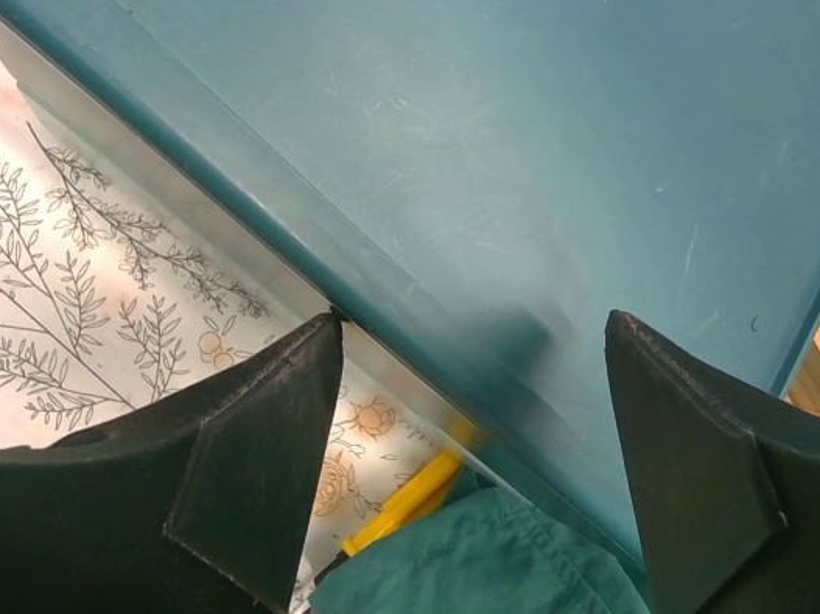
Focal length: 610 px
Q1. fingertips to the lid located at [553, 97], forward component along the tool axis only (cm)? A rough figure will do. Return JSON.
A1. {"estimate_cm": 6}

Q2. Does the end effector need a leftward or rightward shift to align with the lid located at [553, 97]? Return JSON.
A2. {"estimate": "right"}

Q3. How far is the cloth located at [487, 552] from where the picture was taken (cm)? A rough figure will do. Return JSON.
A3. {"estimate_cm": 24}

